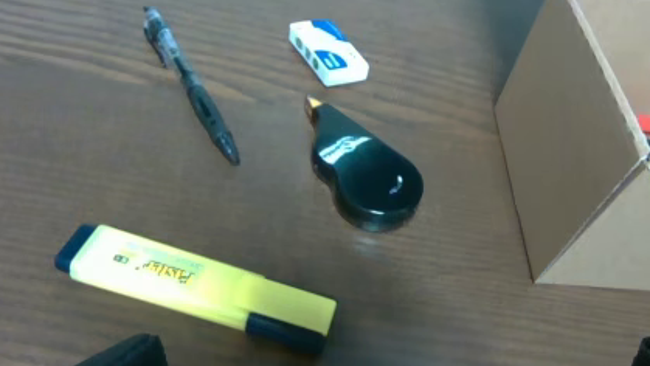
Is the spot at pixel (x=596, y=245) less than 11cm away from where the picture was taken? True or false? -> False.
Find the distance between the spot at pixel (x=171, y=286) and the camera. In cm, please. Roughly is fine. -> It's 22cm away.
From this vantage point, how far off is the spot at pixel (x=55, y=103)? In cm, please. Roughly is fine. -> Around 29cm.
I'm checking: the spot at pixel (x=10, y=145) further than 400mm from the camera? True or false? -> False.
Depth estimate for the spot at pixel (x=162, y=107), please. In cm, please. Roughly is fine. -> About 30cm.
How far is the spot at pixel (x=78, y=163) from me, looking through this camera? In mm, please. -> Depth: 267mm.
